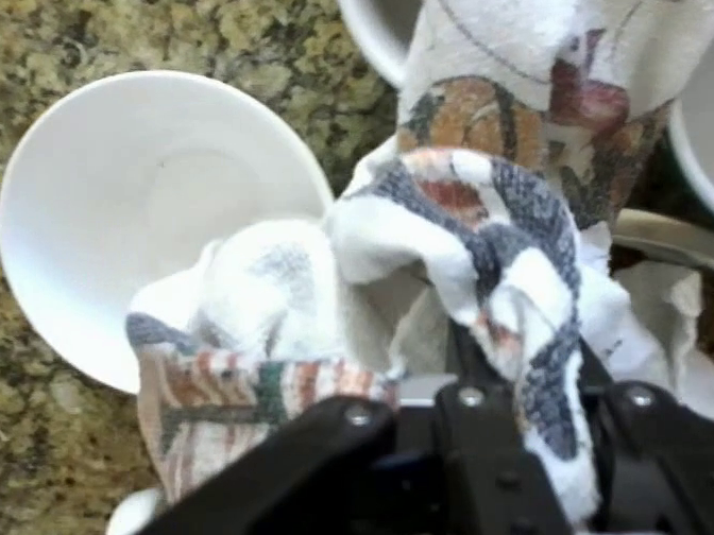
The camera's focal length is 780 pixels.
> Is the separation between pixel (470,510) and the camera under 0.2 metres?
yes
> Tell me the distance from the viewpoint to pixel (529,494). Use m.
0.095 metres
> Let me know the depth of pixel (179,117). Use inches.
12.0 inches
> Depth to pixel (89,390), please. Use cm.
37.8 centimetres
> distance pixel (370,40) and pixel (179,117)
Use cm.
9.9 centimetres
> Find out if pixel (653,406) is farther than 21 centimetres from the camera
no
